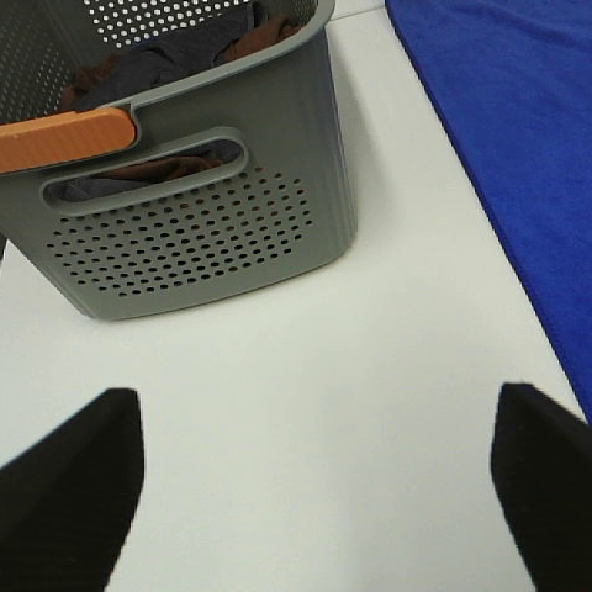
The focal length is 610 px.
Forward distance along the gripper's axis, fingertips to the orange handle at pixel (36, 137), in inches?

Something like 8.6 inches.

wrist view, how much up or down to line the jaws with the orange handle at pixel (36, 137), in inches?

Target offset 0.9 inches up.

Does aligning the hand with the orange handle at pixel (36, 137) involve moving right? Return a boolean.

False

